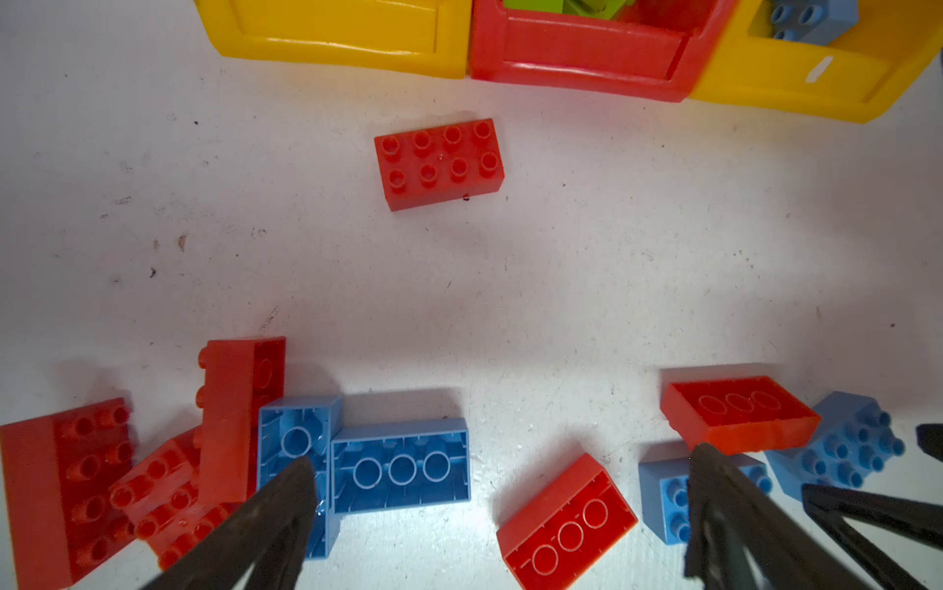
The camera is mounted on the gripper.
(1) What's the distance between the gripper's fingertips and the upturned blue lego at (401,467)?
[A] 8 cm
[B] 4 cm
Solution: A
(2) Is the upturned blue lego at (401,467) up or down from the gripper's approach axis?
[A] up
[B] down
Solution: B
